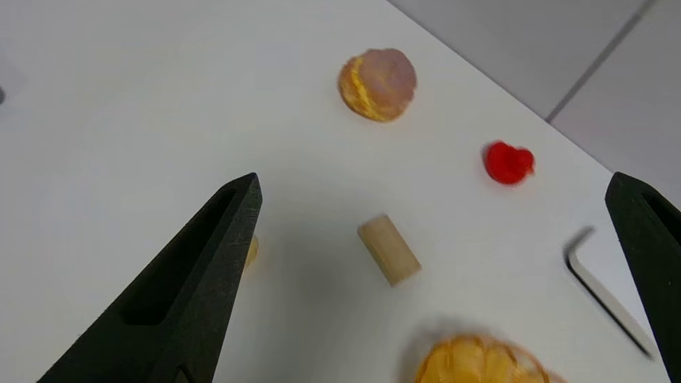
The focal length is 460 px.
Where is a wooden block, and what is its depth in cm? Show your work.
Position in the image: (381, 237)
Edges: (370, 220), (407, 278)
Apparent span = √((407 − 370)² + (278 − 220)²) = 69 px
Real span ≈ 6.2 cm
Distance = focal length × real span ÷ apparent span = 460 × 6.2 ÷ 69 = 41.3 cm
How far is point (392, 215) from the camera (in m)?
0.444
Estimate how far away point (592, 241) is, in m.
0.465
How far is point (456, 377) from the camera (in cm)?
34.9
